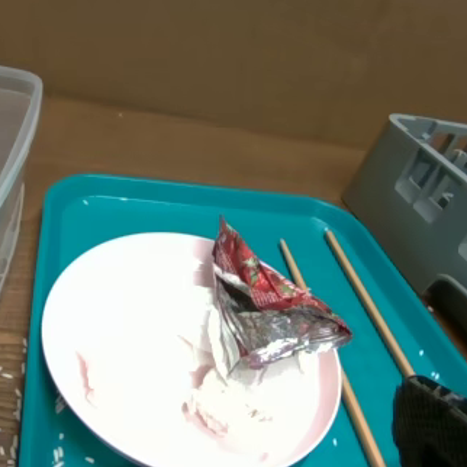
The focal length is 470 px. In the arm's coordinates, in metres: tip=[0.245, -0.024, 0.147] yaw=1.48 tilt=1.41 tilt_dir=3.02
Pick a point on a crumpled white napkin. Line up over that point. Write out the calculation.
Crumpled white napkin: pixel (218, 360)
Spot straight below the gripper: below the picture
Gap right in the picture: about 0.056 m
Gap up in the picture: about 0.114 m
Picture right, in the arm's axes = (cos(yaw), sin(yaw)) = (cos(1.48), sin(1.48)) = (0.091, 0.996)
Picture up, in the arm's axes = (-sin(yaw), cos(yaw)) = (-0.996, 0.091)
Move = gap right * picture right + gap up * picture up = 0.056 * (0.091, 0.996) + 0.114 * (-0.996, 0.091) = (-0.108, 0.066) m
Target = tip + move = (0.245, -0.024) + (-0.108, 0.066) = (0.137, 0.042) m
Length of the move = sqrt((-0.108)^2 + 0.066^2) = 0.127 m
Lined up to begin with (within 0.02 m)? 0.127 >= 0.02, so no
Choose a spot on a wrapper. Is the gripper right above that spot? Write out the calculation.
Wrapper: pixel (264, 305)
Spot straight below the gripper: below the picture
Gap right in the picture: about 0.074 m
Gap up in the picture: about 0.130 m
Picture right, in the arm's axes = (cos(yaw), sin(yaw)) = (cos(1.48), sin(1.48)) = (0.091, 0.996)
Picture up, in the arm's axes = (-sin(yaw), cos(yaw)) = (-0.996, 0.091)
Move = gap right * picture right + gap up * picture up = 0.074 * (0.091, 0.996) + 0.130 * (-0.996, 0.091) = (-0.123, 0.086) m
Target = tip + move = (0.245, -0.024) + (-0.123, 0.086) = (0.122, 0.062) m
Length of the move = sqrt((-0.123)^2 + 0.086^2) = 0.150 m
Lined up (within 0.02 m)? 0.150 >= 0.02, so no
